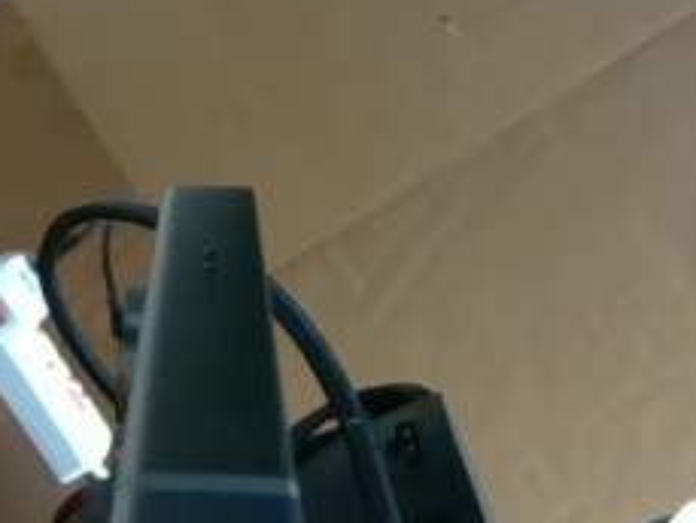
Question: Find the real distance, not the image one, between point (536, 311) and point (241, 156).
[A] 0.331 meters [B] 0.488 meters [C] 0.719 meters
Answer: [A]

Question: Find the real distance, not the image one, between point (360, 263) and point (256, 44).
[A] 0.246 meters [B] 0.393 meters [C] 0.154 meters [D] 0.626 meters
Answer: [A]

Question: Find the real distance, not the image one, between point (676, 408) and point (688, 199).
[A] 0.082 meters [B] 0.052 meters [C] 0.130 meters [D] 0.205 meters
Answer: [D]

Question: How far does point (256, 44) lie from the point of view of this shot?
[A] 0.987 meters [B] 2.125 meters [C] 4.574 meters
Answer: [A]

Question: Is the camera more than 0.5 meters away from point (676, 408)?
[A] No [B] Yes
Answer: [B]

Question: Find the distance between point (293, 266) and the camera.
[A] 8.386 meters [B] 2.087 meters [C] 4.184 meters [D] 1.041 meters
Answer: [D]

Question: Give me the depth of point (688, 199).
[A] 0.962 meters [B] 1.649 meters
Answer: [A]

